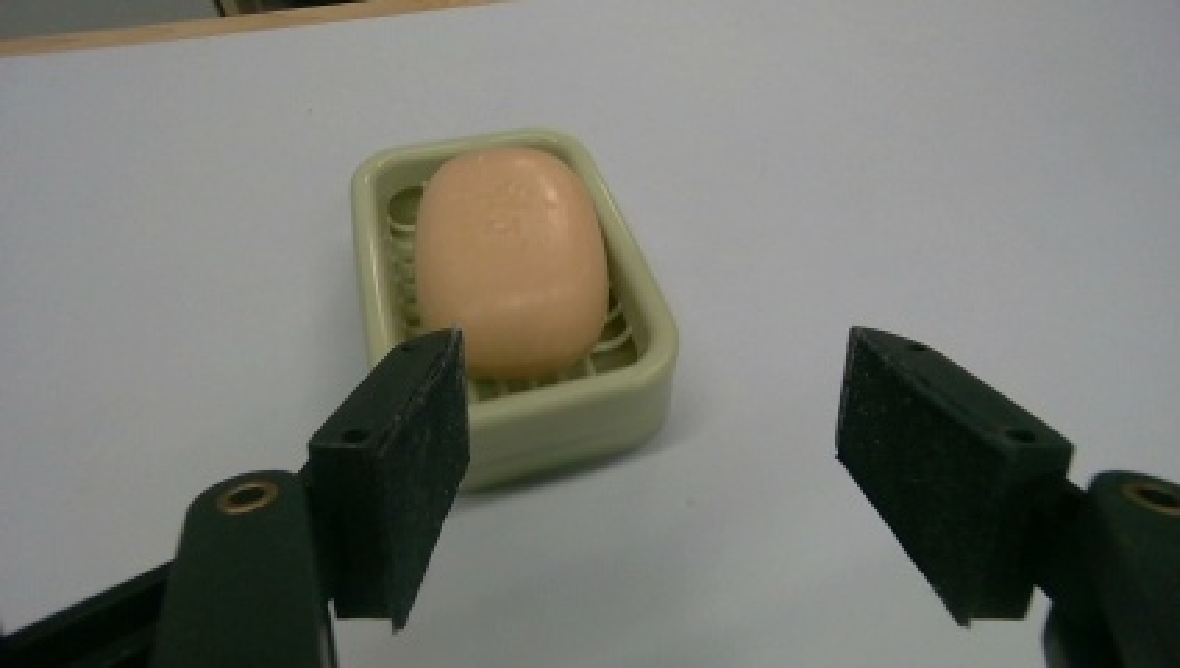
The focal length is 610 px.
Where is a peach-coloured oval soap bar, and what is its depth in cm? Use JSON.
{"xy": [510, 257], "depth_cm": 16.8}
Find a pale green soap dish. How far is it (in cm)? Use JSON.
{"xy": [658, 366], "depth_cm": 16.1}
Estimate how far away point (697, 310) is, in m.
0.216
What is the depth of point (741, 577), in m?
0.158
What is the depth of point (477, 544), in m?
0.161
